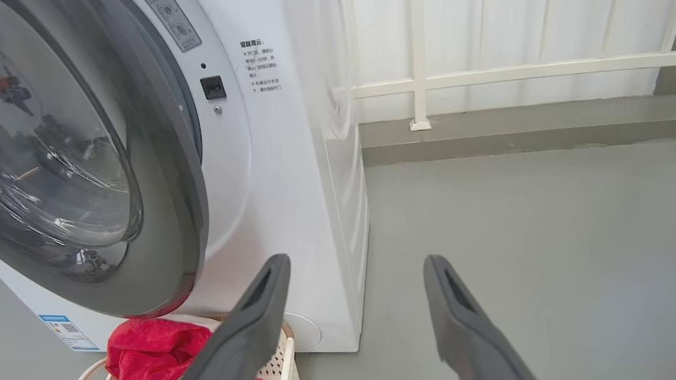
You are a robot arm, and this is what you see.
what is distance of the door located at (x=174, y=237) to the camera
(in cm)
30.1 centimeters

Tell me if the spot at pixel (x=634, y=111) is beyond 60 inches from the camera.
No

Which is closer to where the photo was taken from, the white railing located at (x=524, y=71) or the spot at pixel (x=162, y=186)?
The spot at pixel (x=162, y=186)

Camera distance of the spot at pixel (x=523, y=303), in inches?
23.0 inches

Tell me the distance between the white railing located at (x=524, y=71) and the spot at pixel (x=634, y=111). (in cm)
36.6 centimeters

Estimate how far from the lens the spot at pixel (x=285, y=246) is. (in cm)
43.8 centimeters

